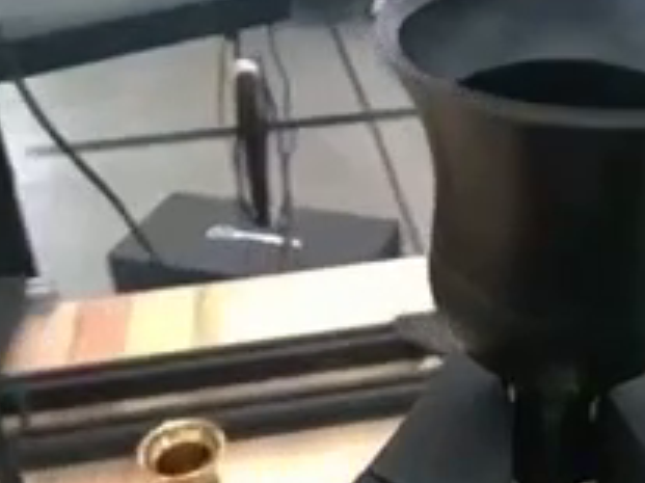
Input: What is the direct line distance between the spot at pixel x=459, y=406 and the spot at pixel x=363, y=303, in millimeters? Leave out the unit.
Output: 629
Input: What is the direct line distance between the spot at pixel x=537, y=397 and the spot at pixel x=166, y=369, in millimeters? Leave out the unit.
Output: 596
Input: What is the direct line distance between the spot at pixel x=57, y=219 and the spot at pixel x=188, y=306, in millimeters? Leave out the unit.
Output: 1878
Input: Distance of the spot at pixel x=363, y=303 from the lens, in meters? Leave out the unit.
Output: 0.715
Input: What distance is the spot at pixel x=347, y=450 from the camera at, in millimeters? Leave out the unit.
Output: 610
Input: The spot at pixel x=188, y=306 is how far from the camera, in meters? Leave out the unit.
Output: 0.744
